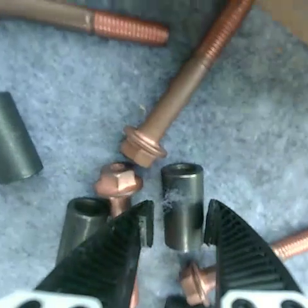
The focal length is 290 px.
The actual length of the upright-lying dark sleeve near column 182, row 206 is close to 3.8cm.
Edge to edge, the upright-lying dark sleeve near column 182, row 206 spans 1.6cm.
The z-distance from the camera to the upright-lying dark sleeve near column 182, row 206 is 11.6cm.
